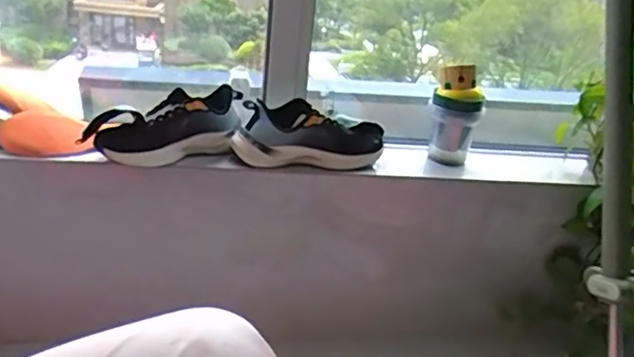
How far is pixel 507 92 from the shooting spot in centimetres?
157.9

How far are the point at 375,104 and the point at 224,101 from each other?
1.650 ft

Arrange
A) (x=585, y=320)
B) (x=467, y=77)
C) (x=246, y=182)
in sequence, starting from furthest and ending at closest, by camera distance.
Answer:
(x=246, y=182), (x=585, y=320), (x=467, y=77)

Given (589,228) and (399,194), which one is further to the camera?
(399,194)

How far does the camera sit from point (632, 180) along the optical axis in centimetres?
107.6

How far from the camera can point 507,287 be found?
1.24 meters

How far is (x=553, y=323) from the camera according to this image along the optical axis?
1.20m

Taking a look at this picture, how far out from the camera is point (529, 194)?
3.676 feet

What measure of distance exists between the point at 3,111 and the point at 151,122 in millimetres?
253

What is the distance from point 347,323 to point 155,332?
939mm

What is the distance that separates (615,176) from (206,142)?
821 millimetres

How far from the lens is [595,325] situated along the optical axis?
1.16 meters

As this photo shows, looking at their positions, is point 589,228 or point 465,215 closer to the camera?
point 589,228

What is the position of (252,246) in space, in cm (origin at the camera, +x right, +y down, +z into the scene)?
(-16.8, 17.6, 145.3)

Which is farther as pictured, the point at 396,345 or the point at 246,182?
the point at 246,182

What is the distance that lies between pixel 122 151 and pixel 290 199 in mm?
642

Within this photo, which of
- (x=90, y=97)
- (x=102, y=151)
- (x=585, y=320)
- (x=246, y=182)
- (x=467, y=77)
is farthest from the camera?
(x=246, y=182)

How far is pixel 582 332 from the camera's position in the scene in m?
1.17

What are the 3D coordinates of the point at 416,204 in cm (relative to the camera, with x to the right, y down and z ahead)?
(23.0, 6.1, 130.1)

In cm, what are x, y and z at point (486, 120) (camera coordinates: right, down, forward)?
(42.2, -14.5, 139.7)

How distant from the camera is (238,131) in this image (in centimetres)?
100.2

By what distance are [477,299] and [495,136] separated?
386 millimetres

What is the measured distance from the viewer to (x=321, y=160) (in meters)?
0.98
